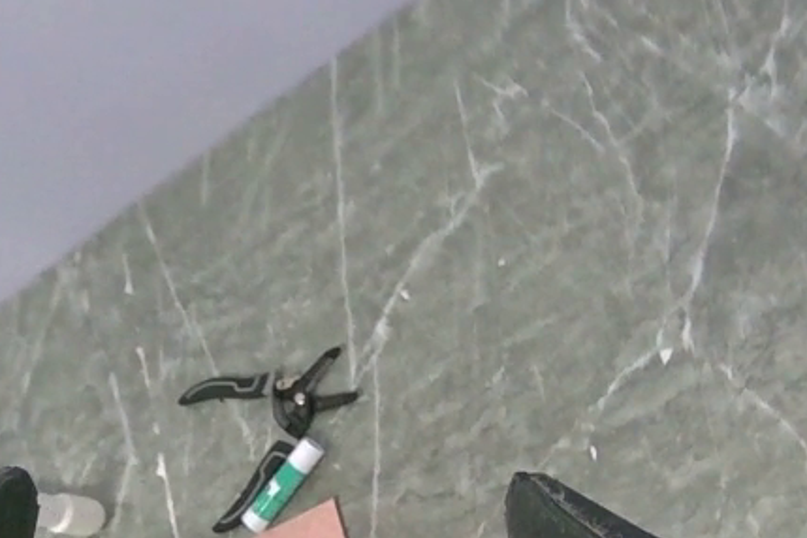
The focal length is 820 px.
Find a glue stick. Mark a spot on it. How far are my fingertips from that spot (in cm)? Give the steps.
Where the fingertips would meet: pixel (270, 486), depth ≈ 14.9 cm
Glue stick: pixel (301, 461), depth ≈ 61.8 cm
Forward = object depth - fingertip depth = 61.8 - 14.9 = 46.9 cm
Right of the fingertips ≈ 0.5 cm
Down from the fingertips ≈ 4.0 cm
Total distance = sqrt(forward^2 + right^2 + down^2) = sqrt(46.9^2 + 0.5^2 + 4.0^2) = 47.1 cm
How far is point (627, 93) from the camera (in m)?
0.57
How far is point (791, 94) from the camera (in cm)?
50.7
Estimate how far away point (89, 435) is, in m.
0.78
